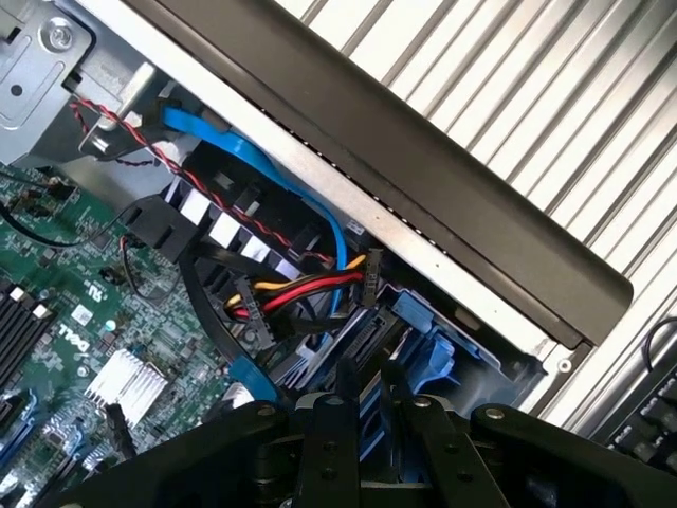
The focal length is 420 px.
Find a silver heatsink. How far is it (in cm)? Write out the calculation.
Position in the image: (128, 381)
Edge pixels: (101, 368), (151, 405)
Span in the image = √((151 − 101)² + (405 − 368)²) = 62 px
Physical span ≈ 4.5 cm
Distance = focal length × physical span ÷ span in the image = 420 × 4.5 ÷ 62 = 30.5 cm
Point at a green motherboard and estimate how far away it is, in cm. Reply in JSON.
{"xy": [99, 320], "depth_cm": 31.2}
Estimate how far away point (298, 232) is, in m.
0.221
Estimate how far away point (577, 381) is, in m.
0.336
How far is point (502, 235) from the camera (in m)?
0.154
